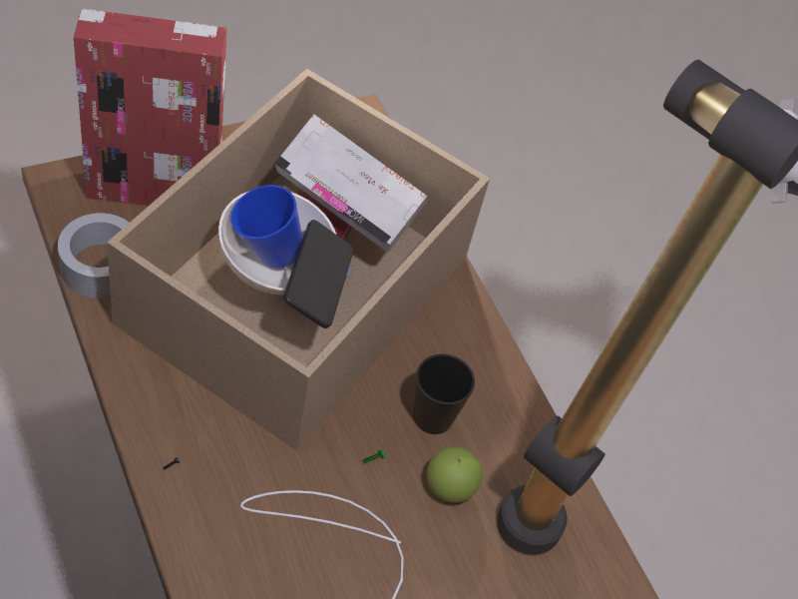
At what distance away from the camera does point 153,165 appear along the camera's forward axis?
1697mm

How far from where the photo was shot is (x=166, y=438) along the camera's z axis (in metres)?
1.555

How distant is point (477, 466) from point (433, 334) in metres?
0.238

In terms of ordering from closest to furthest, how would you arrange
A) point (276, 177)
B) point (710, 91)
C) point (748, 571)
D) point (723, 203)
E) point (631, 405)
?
1. point (723, 203)
2. point (710, 91)
3. point (276, 177)
4. point (748, 571)
5. point (631, 405)

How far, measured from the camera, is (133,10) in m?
2.996

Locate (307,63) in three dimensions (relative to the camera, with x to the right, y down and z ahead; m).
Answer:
(-0.215, -0.556, 2.976)

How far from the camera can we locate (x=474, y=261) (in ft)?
8.847

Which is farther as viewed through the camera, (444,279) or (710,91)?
(444,279)

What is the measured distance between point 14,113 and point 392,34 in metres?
0.916

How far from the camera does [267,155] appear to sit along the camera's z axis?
1.751 m

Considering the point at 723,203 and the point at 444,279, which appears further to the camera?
the point at 444,279

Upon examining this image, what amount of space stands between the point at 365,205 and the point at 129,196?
0.344 metres

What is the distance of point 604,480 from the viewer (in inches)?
95.42

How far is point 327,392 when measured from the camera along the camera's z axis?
1545mm

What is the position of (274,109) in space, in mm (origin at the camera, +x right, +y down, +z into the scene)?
(-166, -254, 1687)

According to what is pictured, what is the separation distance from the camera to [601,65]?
3.123 metres

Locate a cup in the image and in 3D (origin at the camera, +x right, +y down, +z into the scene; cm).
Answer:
(265, 220), at (-17.3, -10.3, 164.0)

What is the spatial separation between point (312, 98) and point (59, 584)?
0.975 meters
